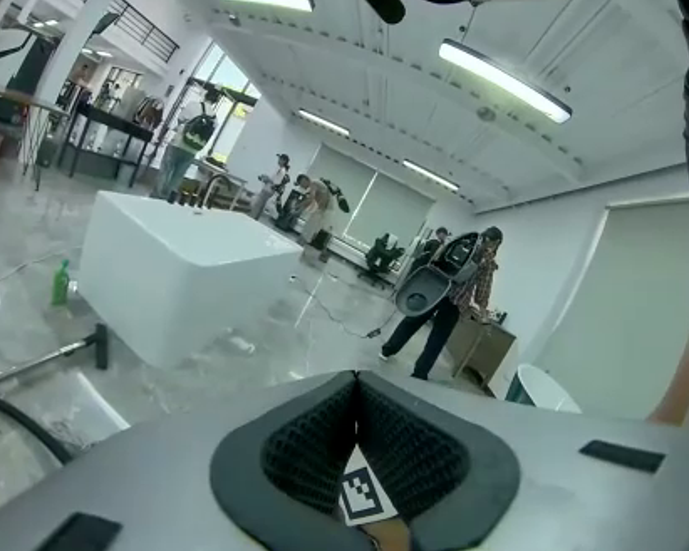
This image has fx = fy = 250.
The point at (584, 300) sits 198.9 cm from the camera.
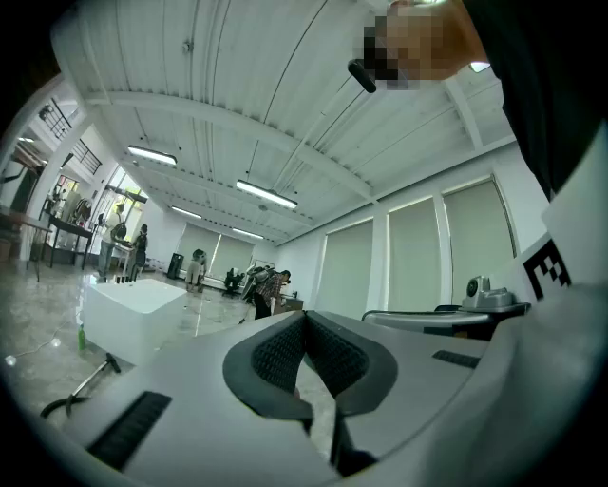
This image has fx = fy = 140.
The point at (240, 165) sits 232.3 cm from the camera.
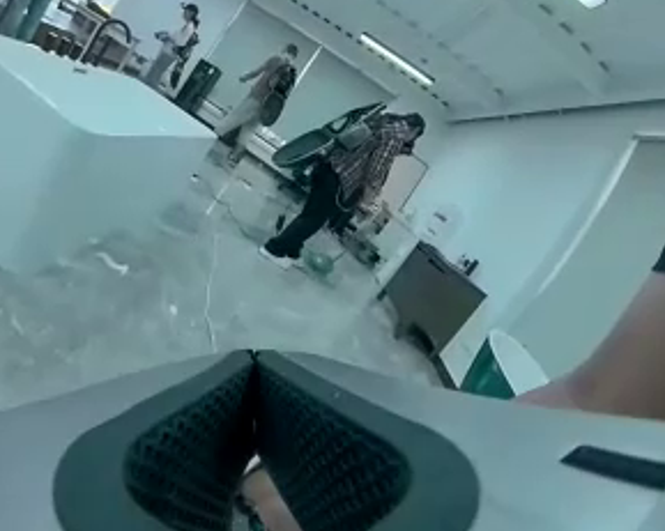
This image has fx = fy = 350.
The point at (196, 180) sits 301.1 cm from the camera.
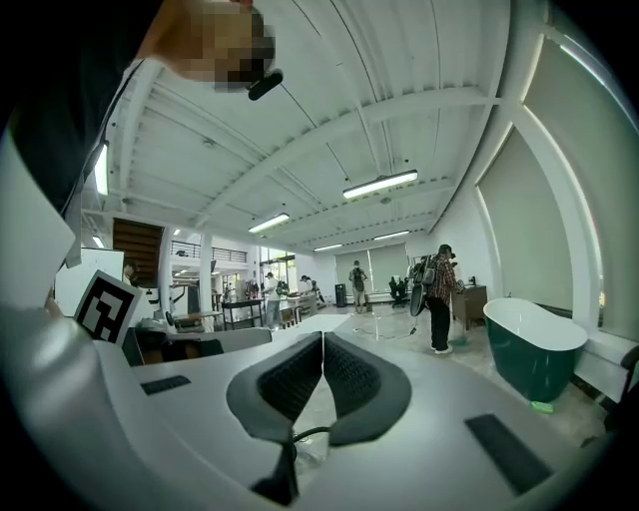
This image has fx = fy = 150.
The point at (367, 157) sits 197.9 cm from the camera.
